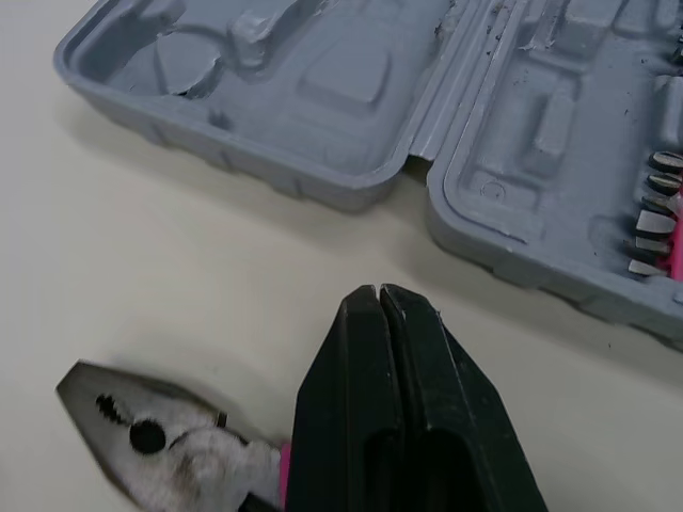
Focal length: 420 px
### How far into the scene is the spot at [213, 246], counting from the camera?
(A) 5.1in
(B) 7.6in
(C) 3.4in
(A)

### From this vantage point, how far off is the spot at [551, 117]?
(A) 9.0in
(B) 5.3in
(B)

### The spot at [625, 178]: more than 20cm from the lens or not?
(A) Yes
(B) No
(B)

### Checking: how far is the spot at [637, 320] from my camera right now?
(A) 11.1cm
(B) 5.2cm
(A)

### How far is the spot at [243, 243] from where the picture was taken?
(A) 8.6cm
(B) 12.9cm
(B)

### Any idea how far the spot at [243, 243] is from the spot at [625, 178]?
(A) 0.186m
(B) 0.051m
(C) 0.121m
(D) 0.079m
(C)

